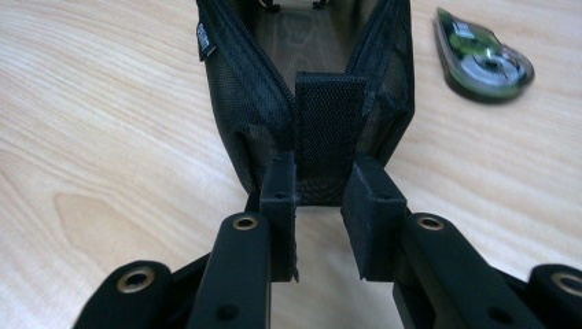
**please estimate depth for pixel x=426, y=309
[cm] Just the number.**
6.4

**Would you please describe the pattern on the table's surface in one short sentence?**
The table's surface has a light wood-grain pattern.

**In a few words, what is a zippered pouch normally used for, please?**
Storing and carrying small items.

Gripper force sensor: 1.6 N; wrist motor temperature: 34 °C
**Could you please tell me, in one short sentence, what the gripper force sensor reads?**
The gripper force sensor reads 1.6 N.

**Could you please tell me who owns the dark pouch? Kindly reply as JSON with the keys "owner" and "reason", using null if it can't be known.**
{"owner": null, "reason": "I can't tell who owns the pouch from a photo."}

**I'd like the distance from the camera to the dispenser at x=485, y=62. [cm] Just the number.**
19.0

